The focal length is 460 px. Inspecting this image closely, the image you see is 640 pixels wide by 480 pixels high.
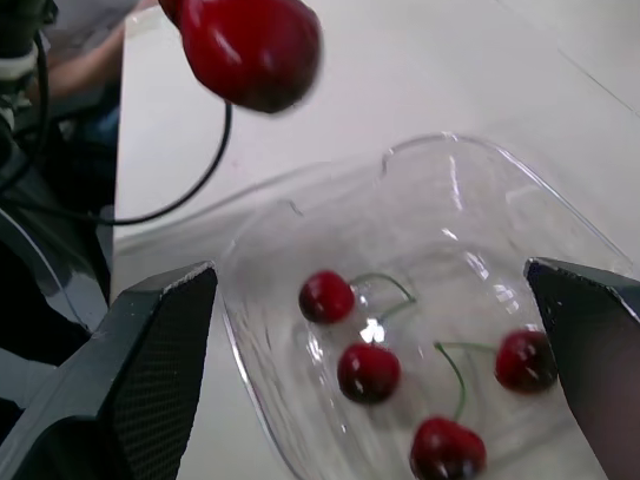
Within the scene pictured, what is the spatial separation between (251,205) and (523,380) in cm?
21.6

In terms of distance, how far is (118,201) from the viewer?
15.36 inches

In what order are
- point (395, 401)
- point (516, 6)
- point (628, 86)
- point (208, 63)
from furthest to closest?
point (516, 6)
point (628, 86)
point (395, 401)
point (208, 63)

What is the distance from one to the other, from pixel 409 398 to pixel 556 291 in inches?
6.11

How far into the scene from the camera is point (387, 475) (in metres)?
0.210

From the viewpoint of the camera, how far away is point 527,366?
20.2 centimetres

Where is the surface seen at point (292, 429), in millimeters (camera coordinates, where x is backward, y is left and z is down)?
(-236, 14, 97)

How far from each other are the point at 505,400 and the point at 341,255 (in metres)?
0.127

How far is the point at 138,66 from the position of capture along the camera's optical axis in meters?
0.536

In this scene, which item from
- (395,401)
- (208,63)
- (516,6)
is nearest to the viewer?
(208,63)

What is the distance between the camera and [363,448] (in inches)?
8.68

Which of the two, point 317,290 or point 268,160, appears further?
point 268,160

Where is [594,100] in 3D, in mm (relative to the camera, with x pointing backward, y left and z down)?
(-323, -197, -100)

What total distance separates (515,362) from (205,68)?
0.184m

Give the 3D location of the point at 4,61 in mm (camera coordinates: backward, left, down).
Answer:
(-240, 163, -92)

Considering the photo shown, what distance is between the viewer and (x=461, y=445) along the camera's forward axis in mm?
190

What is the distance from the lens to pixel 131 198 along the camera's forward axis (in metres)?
0.386

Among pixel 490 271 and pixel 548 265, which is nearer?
pixel 548 265

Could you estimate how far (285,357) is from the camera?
261mm

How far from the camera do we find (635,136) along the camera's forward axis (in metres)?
0.295

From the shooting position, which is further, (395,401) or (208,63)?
(395,401)

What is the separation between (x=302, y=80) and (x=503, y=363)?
6.89 inches

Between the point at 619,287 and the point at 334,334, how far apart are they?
19.8 cm
